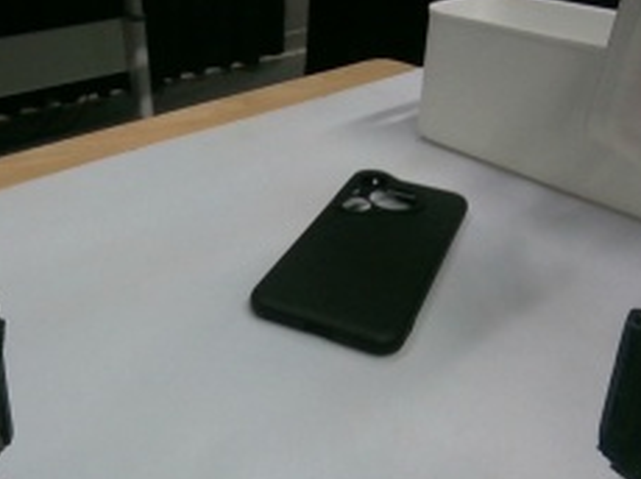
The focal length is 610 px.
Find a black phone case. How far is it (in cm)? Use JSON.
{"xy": [344, 285], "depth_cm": 30.2}
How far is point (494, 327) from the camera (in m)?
0.293
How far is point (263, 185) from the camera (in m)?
0.410
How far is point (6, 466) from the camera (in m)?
0.224
